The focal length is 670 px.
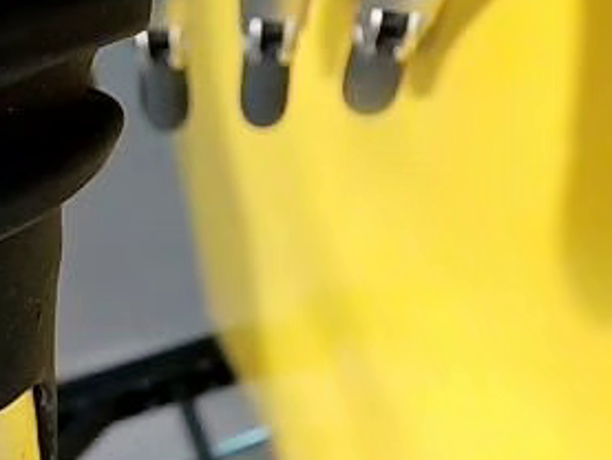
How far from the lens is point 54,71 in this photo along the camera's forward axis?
64mm

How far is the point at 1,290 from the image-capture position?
72 mm

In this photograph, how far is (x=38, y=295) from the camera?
78mm

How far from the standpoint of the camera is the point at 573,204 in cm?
15.4

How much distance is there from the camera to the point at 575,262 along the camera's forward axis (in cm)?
16.0
